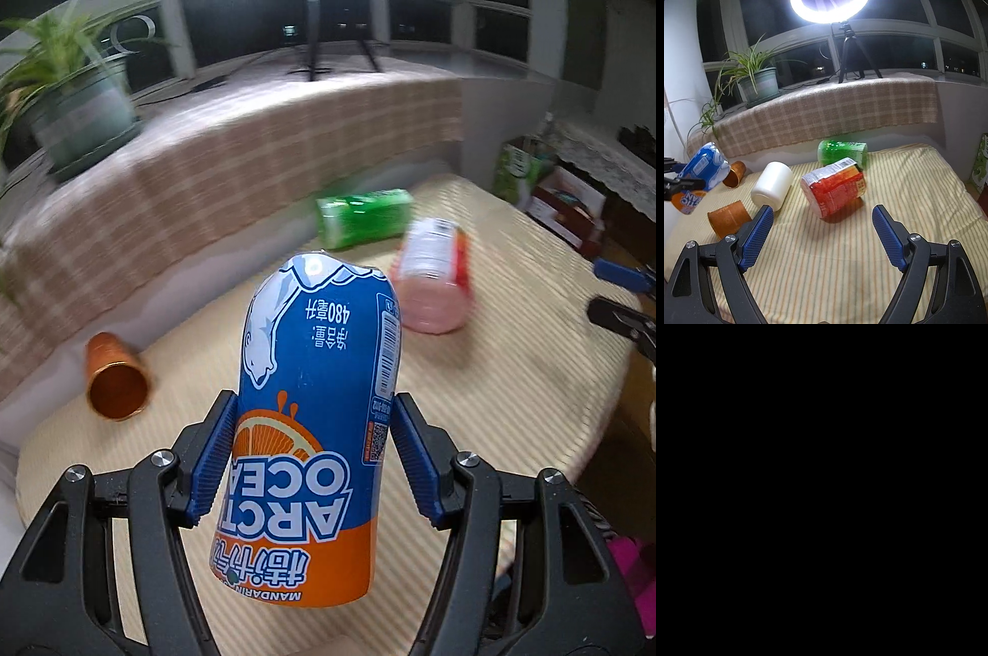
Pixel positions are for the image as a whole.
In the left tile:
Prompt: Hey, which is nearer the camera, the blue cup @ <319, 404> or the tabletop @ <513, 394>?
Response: It looks like the blue cup is nearer.

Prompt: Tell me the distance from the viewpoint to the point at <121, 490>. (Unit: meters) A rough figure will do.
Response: About 0.06 m.

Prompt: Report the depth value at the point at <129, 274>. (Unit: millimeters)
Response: The depth is 275 mm.

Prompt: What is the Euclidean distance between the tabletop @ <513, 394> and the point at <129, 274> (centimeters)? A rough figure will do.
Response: About 41 cm.

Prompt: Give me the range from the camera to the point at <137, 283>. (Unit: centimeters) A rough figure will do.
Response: The point at <137, 283> sits about 29 cm away.

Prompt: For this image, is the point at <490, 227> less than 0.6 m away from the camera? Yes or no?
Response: yes

